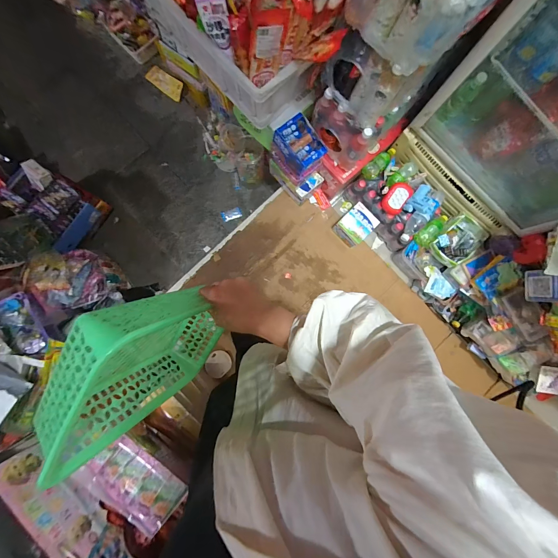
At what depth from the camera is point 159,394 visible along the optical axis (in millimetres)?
481

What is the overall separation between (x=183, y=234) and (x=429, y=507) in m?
1.365

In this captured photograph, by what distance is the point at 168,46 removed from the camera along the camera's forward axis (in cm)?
115.3

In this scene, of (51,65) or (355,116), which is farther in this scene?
(51,65)

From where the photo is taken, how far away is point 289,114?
1.022 m

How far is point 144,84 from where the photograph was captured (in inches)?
55.41

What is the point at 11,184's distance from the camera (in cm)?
108.6

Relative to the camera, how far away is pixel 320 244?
1.232 m

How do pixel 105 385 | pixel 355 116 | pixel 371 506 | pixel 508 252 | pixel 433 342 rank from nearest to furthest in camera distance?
pixel 371 506, pixel 105 385, pixel 355 116, pixel 508 252, pixel 433 342

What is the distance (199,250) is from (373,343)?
117.1cm

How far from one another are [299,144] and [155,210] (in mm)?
762

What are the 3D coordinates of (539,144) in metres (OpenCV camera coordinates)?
(0.811, -0.419, 0.856)

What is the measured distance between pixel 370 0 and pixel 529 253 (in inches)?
34.62

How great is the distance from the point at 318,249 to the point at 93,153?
1.108m

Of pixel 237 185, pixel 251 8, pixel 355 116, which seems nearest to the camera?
pixel 251 8

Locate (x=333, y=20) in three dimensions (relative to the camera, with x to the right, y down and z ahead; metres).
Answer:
(0.141, -0.667, 0.713)

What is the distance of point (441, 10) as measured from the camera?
1.743 ft

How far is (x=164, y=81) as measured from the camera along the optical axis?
1376 mm

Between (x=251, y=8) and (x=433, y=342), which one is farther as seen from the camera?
(x=433, y=342)

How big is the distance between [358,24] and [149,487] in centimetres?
114.8

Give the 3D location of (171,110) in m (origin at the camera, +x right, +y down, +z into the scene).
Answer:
(-0.547, -0.862, 1.414)

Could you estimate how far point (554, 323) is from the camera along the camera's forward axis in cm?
75.2

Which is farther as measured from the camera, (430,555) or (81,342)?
(81,342)
